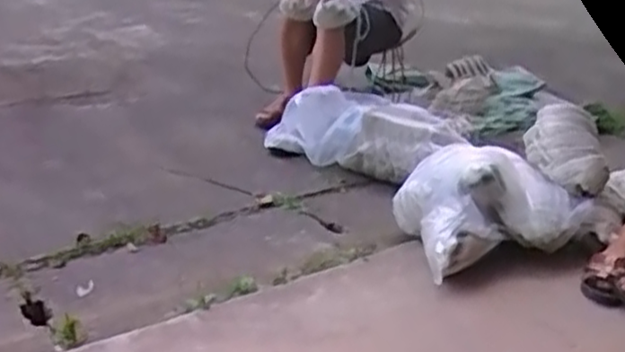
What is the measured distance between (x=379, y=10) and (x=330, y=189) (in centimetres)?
84.4

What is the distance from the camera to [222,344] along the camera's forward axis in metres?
1.401

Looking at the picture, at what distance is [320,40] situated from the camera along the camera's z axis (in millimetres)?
2654

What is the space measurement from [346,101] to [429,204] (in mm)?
855

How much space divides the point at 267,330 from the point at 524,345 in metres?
0.524

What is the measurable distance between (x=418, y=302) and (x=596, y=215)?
55.8cm

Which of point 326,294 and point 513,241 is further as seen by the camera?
point 513,241

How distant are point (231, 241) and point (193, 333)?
17.90 inches

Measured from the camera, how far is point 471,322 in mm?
1513

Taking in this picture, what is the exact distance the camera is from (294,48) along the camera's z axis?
271.0 centimetres

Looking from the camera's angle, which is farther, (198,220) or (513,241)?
(198,220)

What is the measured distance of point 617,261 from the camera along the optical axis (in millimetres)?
1662

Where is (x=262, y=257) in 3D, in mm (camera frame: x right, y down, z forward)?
(-121, 197, 1733)

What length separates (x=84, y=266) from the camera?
5.787 feet

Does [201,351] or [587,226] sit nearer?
[201,351]

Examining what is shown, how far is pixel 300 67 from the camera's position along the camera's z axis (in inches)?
108.26

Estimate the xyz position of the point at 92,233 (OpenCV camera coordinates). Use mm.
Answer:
(-607, 157, 1959)

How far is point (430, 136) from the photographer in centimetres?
233.8

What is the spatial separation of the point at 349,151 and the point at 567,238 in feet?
2.858

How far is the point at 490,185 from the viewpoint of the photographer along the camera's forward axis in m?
1.722

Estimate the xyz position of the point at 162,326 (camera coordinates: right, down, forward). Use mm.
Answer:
(-313, 313, 1485)

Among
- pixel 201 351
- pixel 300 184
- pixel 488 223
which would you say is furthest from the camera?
pixel 300 184

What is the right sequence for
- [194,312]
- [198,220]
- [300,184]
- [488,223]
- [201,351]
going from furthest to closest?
[300,184] → [198,220] → [488,223] → [194,312] → [201,351]
